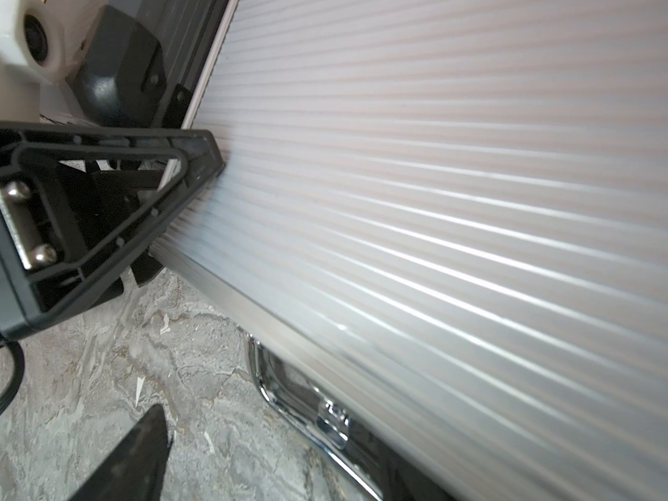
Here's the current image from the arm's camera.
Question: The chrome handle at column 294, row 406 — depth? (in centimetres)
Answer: That's 14.7 centimetres.

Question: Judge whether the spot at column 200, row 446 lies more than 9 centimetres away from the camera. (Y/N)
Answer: Y.

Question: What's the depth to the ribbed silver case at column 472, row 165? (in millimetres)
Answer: Roughly 78 millimetres.

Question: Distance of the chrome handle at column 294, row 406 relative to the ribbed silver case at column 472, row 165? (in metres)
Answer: Estimated: 0.122 metres.

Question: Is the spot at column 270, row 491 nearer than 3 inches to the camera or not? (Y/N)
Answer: N.

